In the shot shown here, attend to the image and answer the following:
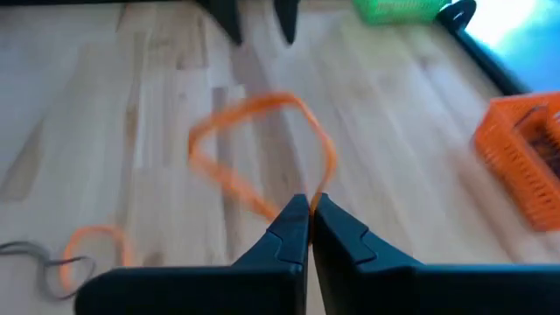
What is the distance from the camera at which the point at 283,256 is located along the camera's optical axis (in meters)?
0.060

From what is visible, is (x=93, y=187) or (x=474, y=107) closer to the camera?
(x=93, y=187)

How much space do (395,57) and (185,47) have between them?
31.8 cm

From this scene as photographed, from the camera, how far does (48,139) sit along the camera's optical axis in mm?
311

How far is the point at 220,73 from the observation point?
1.282 feet

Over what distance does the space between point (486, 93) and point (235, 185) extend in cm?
38.1

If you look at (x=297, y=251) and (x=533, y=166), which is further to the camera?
(x=533, y=166)

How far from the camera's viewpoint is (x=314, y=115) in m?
0.360

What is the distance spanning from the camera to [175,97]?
1.181 feet

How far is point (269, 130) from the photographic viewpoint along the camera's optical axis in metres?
0.341

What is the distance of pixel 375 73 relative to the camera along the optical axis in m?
0.414

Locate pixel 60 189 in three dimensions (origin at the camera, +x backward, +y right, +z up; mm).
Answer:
(-280, -224, -32)

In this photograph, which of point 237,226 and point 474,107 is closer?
point 237,226

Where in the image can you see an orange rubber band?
(262,150)

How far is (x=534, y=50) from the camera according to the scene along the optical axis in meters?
0.468

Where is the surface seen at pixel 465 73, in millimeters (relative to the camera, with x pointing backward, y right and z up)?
(-428, 273, 127)

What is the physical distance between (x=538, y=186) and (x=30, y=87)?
0.587 m

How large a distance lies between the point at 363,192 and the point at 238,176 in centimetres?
13.5
